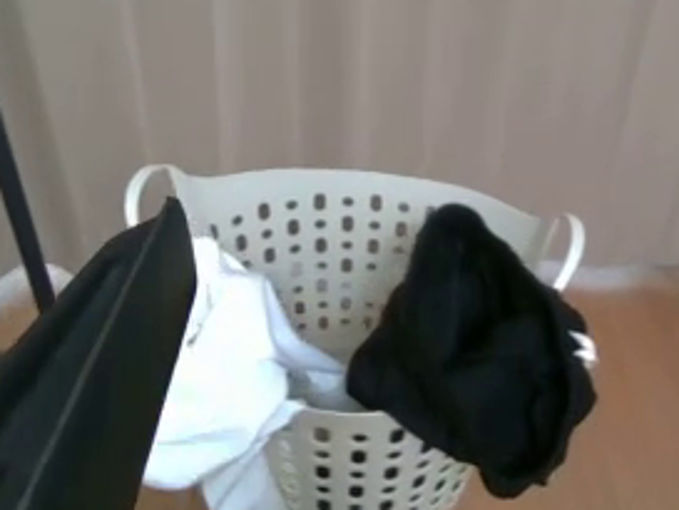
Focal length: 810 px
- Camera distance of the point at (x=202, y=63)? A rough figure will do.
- 107 cm
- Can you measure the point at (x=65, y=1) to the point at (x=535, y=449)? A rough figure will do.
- 77 cm
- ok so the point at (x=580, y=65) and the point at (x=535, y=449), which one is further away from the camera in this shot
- the point at (x=580, y=65)
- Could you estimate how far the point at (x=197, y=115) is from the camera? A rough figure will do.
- 113 cm
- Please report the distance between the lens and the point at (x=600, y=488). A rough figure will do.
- 104 cm
